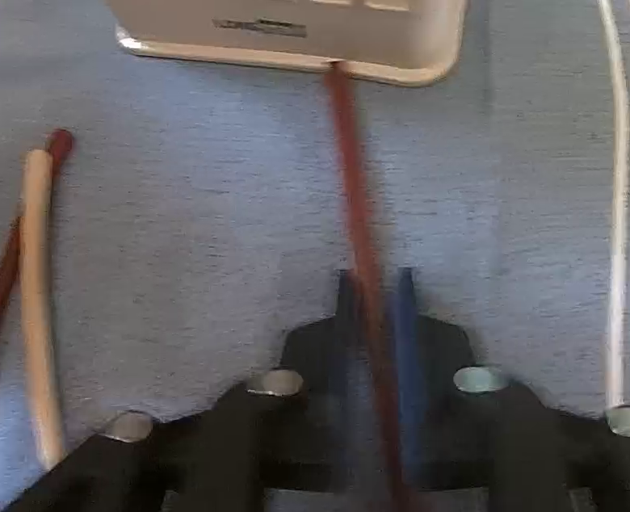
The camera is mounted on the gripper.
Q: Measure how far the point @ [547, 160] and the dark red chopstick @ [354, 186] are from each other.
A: 5.9 centimeters
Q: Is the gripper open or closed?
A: Slightly open, around a stick
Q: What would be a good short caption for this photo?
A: Gripper over a dark red stick
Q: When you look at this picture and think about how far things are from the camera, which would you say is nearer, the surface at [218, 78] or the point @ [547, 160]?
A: the point @ [547, 160]
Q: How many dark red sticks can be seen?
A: Two
